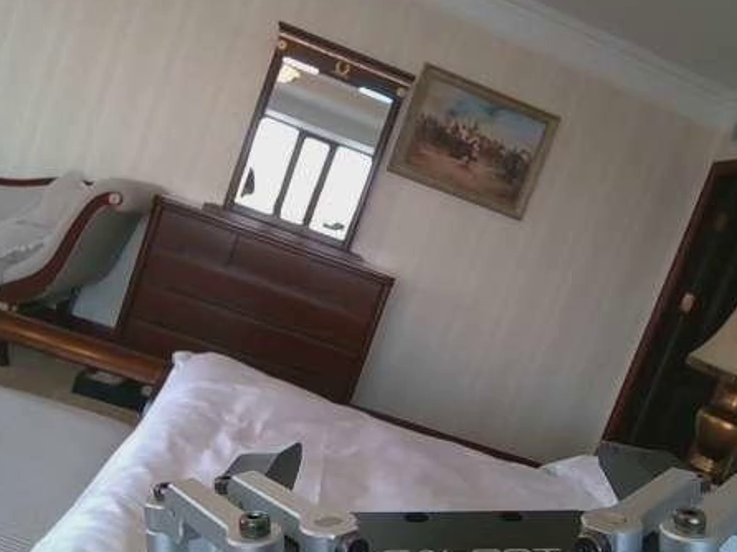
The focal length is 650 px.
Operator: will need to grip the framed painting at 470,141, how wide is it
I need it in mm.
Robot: about 788 mm
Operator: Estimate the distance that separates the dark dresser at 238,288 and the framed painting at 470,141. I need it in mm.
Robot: about 1445 mm
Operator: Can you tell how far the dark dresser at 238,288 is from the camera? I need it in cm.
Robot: about 298.4 cm
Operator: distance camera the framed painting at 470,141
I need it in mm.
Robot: about 3474 mm
